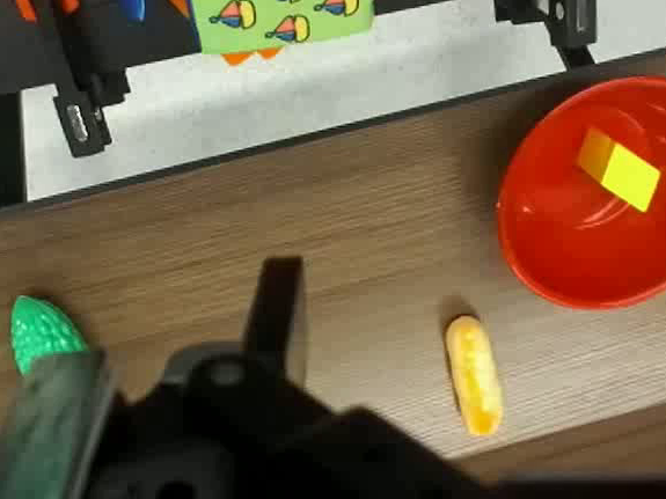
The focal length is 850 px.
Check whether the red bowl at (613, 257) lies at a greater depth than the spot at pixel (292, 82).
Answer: No
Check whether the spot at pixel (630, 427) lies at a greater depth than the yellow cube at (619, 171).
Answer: Yes
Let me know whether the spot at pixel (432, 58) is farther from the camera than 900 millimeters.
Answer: Yes
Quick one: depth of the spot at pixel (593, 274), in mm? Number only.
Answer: 591
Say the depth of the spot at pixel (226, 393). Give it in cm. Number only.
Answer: 11.3
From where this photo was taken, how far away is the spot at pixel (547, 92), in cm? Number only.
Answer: 55.2
